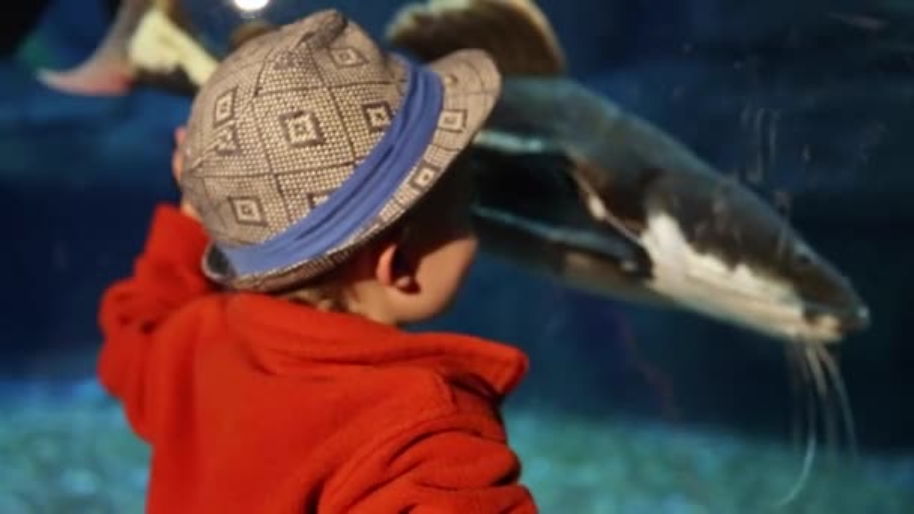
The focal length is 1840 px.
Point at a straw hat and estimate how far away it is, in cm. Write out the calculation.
Pixel: (322, 145)
Edges: (202, 220), (481, 51)
Size in the image = √((481 − 202)² + (220 − 51)²) = 326 px
Real size ≈ 23.0 cm
Distance from the camera = focal length × real size / size in the image = 1840 × 23.0 / 326 = 129.8 cm
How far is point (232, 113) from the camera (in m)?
1.296
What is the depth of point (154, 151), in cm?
181.0
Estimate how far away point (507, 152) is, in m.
1.640
